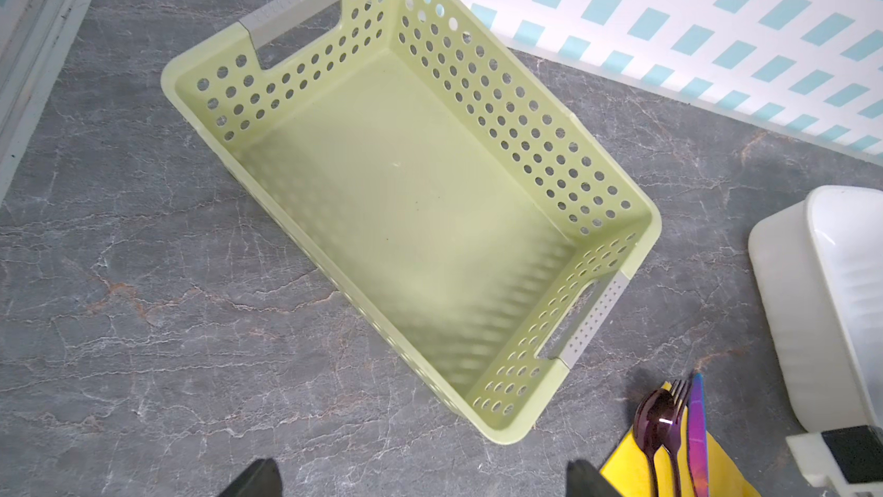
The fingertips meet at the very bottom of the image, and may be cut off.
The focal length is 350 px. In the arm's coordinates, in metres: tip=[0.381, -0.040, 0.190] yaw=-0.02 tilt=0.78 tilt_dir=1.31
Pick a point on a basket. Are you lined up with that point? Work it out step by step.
Basket: pixel (510, 114)
Going straight down, the gripper lands at: (362, 426)
Gap right in the picture ≈ 0.112 m
Gap up in the picture ≈ 0.234 m
Picture right, in the arm's axes = (cos(yaw), sin(yaw)) = (cos(-0.02), sin(-0.02)) = (1.000, -0.020)
Picture up, in the arm's axes = (-sin(yaw), cos(yaw)) = (0.020, 1.000)
Move = gap right · picture right + gap up · picture up = 0.112 · (1.000, -0.020) + 0.234 · (0.020, 1.000) = (0.117, 0.232) m
Target = tip + move = (0.381, -0.040) + (0.117, 0.232) = (0.498, 0.192) m
Length of the move = √(0.117² + 0.232²) = 0.260 m
Lined up (within 0.02 m)? 0.260 ≥ 0.02, so no
